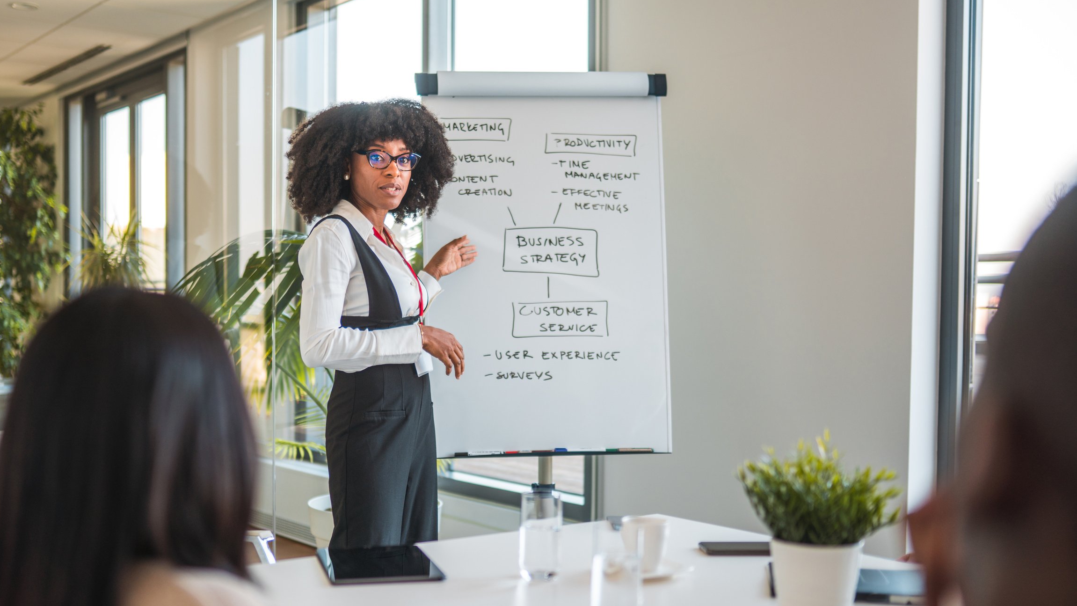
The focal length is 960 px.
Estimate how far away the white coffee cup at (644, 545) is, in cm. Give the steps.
Edges: (644, 515), (644, 575)
Physical size ≈ 9.8 cm
Size in pixels = 575 − 515 = 60 px
Depth = focal length × physical size ÷ size in pixels = 960 × 9.8 ÷ 60 = 156.8 cm
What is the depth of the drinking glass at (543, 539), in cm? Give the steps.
Edges: (543, 491), (537, 580)
Physical size ≈ 14.3 cm
Size in pixels = √((543 − 537)² + (580 − 491)²) = 89 px
Depth = focal length × physical size ÷ size in pixels = 960 × 14.3 ÷ 89 = 154.2 cm
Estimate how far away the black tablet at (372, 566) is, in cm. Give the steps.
Edges: (322, 566), (433, 562)
Physical size ≈ 18.5 cm
Size in pixels = √((433 − 322)² + (566 − 562)²) = 111 px
Depth = focal length × physical size ÷ size in pixels = 960 × 18.5 ÷ 111 = 160.0 cm
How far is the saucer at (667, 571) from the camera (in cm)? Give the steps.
Edges: (644, 582), (686, 565)
Physical size ≈ 7.5 cm
Size in pixels = √((686 − 644)² + (582 − 565)²) = 45 px
Depth = focal length × physical size ÷ size in pixels = 960 × 7.5 ÷ 45 = 160.0 cm
